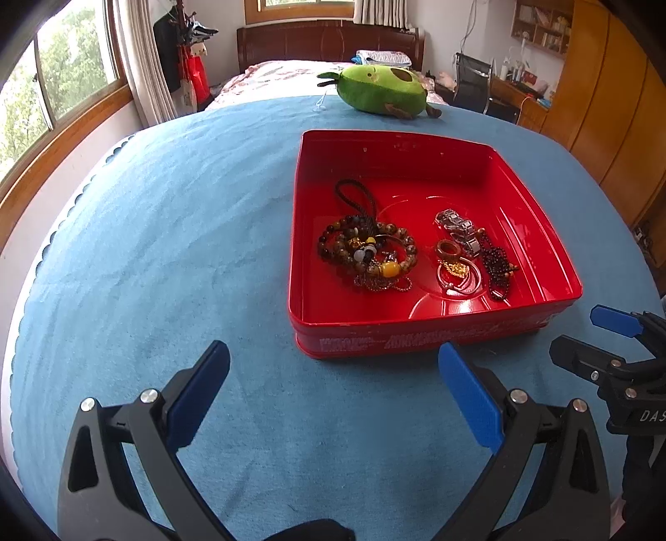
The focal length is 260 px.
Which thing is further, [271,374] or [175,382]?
[271,374]

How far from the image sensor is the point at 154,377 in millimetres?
169

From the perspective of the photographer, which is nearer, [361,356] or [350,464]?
[350,464]

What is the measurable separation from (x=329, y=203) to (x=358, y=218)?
4.6cm

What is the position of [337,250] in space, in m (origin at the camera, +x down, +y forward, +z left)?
(-0.021, 0.230, -0.003)

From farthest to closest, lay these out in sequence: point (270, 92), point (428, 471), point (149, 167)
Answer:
1. point (270, 92)
2. point (149, 167)
3. point (428, 471)

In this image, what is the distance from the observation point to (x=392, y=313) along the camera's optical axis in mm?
211

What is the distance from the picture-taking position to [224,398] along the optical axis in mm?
166

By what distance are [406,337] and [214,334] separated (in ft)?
0.499

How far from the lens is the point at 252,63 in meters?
1.741

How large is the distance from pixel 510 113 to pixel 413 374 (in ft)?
8.031

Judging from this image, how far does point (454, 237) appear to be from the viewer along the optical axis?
0.257m

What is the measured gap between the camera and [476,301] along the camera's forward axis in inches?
8.53

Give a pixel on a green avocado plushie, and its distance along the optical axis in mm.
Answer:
[381, 94], 387 mm

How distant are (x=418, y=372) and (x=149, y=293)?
26.5 centimetres

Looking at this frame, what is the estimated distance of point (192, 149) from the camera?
14.73 inches

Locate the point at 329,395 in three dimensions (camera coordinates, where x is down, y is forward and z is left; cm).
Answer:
(8.9, 17.3, 0.4)

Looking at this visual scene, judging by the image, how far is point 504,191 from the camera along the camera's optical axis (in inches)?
10.24
